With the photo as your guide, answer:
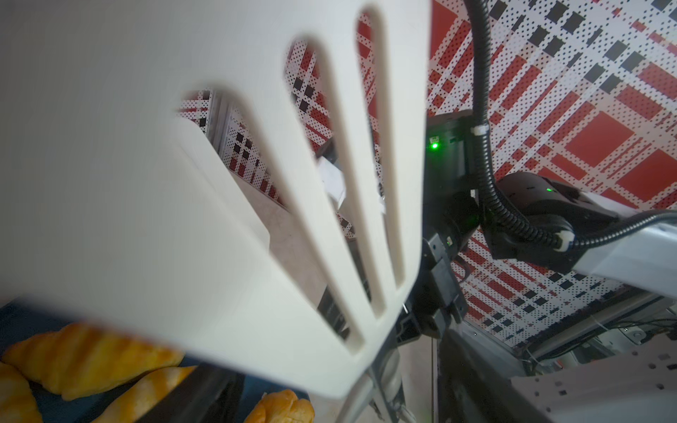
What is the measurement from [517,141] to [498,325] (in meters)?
0.46

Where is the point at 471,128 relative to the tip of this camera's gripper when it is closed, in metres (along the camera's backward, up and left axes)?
(-0.100, 0.112, -0.105)

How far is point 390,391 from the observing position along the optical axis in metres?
0.15

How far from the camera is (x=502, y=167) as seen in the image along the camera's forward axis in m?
0.49

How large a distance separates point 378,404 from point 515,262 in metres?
0.55

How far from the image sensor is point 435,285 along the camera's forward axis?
6.09 inches

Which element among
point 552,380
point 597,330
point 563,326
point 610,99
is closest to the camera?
point 552,380

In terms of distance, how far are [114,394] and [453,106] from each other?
2.108ft

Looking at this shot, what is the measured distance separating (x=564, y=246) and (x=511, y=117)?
1.190ft

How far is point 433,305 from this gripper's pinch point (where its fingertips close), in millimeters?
92

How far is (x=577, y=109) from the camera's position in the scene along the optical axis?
1.381ft

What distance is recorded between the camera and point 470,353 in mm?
77

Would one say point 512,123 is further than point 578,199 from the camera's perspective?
Yes

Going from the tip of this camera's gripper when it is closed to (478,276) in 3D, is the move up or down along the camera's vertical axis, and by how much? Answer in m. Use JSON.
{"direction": "down", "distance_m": 0.110}

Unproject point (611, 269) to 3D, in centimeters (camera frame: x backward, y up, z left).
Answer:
(-19.6, -4.7, -22.0)

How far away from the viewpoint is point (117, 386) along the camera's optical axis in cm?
26.8

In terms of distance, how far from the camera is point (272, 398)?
29.8 cm

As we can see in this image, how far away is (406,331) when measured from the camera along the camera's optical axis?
0.17 meters

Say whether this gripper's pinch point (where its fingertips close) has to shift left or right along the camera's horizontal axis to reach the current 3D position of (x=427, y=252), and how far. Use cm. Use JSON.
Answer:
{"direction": "right", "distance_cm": 5.5}

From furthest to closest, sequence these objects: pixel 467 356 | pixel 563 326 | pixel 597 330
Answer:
1. pixel 563 326
2. pixel 597 330
3. pixel 467 356

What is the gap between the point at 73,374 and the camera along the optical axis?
0.23m

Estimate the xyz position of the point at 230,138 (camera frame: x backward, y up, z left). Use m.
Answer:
(-0.664, 0.183, 0.318)

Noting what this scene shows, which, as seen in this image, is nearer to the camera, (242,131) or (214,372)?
(214,372)

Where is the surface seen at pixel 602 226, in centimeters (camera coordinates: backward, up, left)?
(-18.3, -1.3, -19.9)

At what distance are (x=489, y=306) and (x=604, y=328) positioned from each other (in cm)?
22.1

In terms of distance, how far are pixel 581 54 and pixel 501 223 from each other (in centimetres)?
41.1

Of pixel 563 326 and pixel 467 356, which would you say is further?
pixel 563 326
